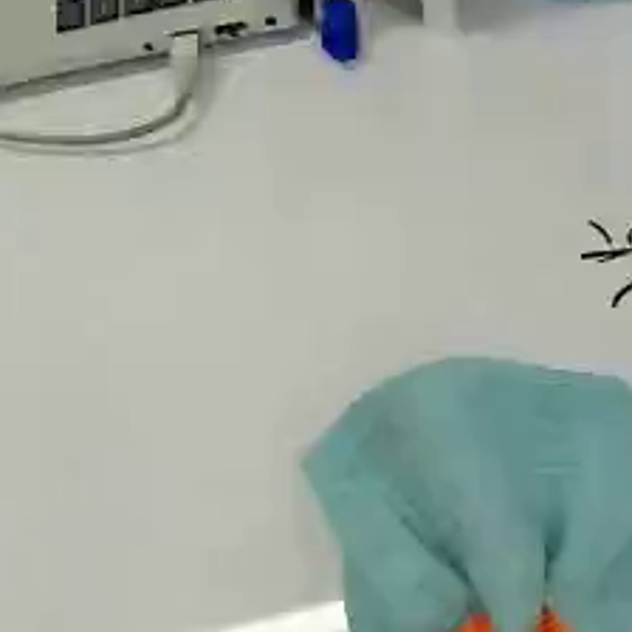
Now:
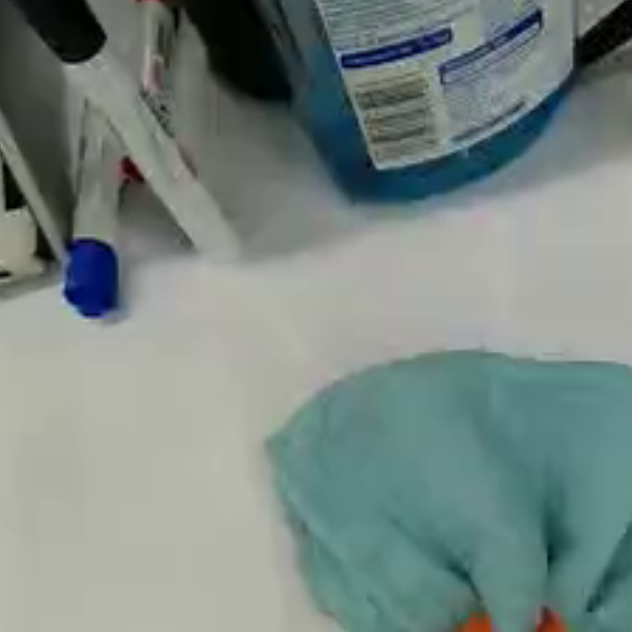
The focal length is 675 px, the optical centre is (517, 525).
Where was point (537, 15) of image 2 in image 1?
out of view
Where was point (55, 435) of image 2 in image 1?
[309, 145]
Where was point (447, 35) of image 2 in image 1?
out of view
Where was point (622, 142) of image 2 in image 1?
out of view
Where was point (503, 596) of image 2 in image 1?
moved
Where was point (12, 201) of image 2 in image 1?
out of view
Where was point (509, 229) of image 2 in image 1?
out of view
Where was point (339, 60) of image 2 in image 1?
out of view
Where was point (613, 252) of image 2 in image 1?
out of view
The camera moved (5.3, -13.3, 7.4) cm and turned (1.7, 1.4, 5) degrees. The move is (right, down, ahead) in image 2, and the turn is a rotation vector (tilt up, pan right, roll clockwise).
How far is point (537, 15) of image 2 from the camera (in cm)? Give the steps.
In image 1: out of view, so can't triangulate
Depth ~ 23.3 cm
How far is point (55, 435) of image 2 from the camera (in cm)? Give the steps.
In image 1: (309, 145)
Lens distortion: small
With the camera's turn undone = (309, 145) rotated by (-1.7, -1.4, -5) degrees = (263, 188)
Parallax in y = 188 - 435 = -247 px
Pixels from centre = 188 - 525 = -337 px
Depth = (focal length * move down - pixels from centre * move ahead) / parallax = (675 * (-13.3) - (-337) * 7.4) / (-247) = (-8977.5 - (-2493.8)) / (-247) = -6483.7 / (-247) = 26.2 cm
